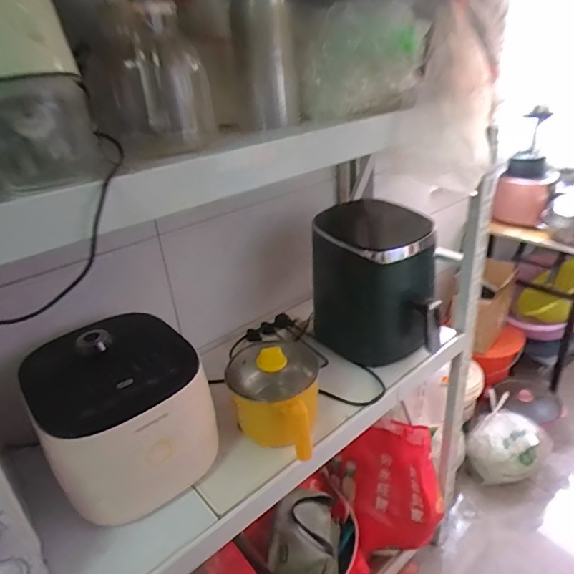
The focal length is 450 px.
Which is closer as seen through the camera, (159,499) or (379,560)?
(159,499)

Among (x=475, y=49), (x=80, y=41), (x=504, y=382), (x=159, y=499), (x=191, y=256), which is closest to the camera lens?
(x=80, y=41)

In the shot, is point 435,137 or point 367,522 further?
point 367,522

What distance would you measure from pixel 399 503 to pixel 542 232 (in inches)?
44.93

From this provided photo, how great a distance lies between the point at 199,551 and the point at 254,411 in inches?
8.92

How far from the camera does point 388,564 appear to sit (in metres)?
1.272

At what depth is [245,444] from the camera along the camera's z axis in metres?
0.799

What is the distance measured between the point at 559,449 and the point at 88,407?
1713 mm

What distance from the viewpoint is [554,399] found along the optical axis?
1880mm

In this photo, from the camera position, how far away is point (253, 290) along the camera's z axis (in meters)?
1.167

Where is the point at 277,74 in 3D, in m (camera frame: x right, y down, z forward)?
(-0.013, -0.285, 0.603)

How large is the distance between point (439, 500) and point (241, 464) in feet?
2.292

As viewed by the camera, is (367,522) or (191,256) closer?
(191,256)

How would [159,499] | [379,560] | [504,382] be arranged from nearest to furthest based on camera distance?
1. [159,499]
2. [379,560]
3. [504,382]

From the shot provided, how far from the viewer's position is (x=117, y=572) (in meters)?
0.640

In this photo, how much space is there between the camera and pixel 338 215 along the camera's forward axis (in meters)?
1.084

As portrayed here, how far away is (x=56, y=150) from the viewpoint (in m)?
0.408

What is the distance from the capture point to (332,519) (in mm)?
1254

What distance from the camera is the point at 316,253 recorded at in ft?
3.354

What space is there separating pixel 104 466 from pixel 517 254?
1884 mm

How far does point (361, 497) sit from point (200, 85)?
120.8cm

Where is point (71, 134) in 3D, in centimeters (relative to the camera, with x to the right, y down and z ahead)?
(-18.8, -13.3, 39.3)

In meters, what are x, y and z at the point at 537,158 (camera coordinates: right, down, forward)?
(0.979, -0.503, 1.761)
